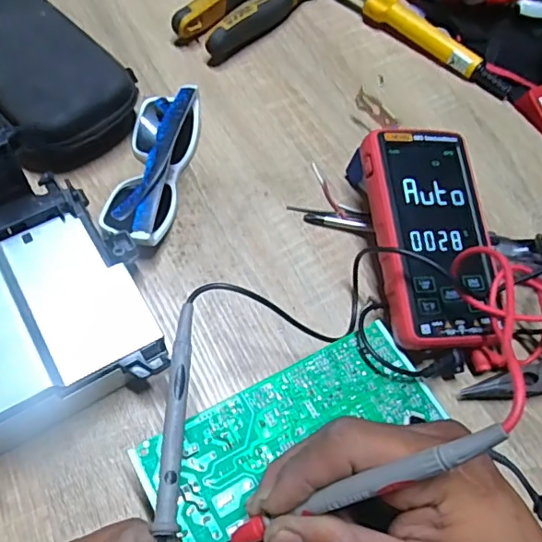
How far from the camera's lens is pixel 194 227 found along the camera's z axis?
1.248 ft

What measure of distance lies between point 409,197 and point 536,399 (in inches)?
6.01

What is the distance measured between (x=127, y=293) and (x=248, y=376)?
3.61 inches

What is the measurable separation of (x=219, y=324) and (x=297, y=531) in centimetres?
15.5

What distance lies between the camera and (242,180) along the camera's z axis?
1.327 feet

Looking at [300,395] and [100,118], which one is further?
[100,118]

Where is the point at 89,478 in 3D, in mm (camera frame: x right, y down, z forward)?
(-104, 119, 291)

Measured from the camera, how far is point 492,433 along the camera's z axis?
18.4 cm

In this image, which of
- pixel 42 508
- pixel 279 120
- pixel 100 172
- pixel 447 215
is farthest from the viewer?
pixel 279 120

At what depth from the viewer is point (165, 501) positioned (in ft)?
0.745

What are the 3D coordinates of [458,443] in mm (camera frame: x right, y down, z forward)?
(66, 62, 189)

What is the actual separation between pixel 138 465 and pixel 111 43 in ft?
1.224

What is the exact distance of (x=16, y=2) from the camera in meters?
0.408

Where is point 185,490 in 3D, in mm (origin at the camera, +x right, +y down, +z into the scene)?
(-43, 110, 256)

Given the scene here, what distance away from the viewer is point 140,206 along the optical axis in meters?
0.347

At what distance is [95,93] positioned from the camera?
37.3 cm

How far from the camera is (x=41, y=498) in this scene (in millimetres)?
284

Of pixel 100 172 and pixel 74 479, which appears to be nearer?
pixel 74 479

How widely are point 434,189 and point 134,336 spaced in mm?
218

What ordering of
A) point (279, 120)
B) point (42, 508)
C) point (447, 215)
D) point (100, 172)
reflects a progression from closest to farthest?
point (42, 508), point (447, 215), point (100, 172), point (279, 120)

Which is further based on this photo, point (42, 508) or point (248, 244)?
point (248, 244)

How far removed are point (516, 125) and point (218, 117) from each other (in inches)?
9.85

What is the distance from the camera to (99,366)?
288 mm
